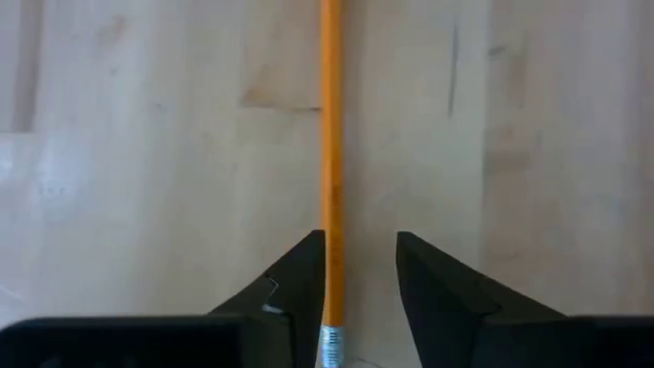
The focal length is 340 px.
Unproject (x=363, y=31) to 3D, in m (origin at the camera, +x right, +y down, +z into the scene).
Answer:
(0.014, -0.060, 0.133)

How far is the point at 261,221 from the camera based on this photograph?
0.13 metres

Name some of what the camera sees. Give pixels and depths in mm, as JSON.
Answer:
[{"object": "orange pencil", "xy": [332, 152], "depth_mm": 129}]

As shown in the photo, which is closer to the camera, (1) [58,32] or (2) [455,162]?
(2) [455,162]

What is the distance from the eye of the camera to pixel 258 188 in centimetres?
13.4

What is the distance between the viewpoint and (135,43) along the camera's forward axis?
144 millimetres

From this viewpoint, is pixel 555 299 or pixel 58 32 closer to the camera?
pixel 555 299

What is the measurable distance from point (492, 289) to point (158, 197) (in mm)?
127

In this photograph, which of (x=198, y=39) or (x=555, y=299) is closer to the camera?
(x=555, y=299)

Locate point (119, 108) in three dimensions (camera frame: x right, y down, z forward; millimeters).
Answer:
(-88, -32, 143)

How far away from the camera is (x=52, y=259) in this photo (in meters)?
0.14

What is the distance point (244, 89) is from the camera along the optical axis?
0.450ft

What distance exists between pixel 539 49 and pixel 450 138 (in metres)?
0.05

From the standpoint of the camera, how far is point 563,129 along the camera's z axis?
12.2 cm

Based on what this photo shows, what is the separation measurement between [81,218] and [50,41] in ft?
0.26

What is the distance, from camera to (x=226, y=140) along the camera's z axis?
13.7cm

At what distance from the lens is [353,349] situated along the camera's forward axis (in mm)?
126

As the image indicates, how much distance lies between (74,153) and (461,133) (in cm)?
16.1
